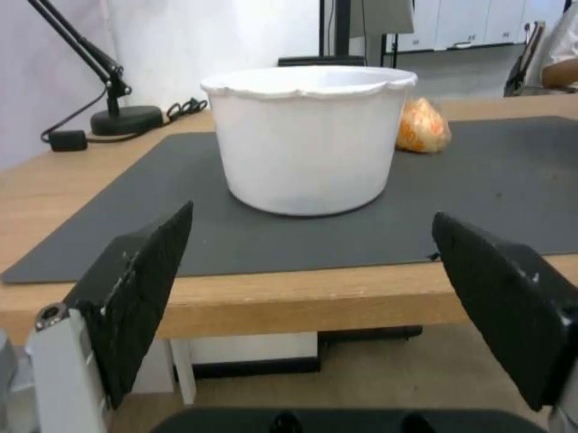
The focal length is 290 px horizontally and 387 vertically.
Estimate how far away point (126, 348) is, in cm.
8.3
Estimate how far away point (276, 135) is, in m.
0.26
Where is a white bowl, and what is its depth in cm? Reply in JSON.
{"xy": [307, 133], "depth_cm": 25.6}
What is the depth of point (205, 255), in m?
0.25
